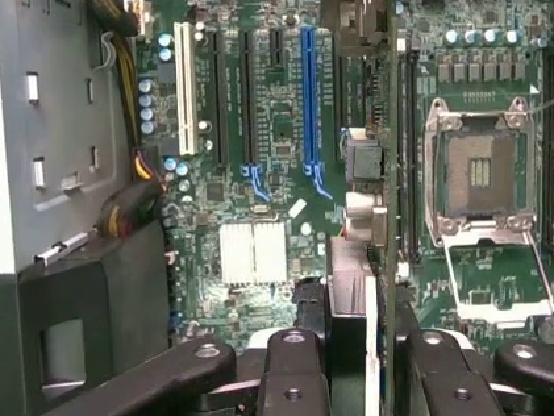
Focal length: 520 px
- the processor socket width (real): 8 centimeters
- camera range to the processor socket: 35 centimeters
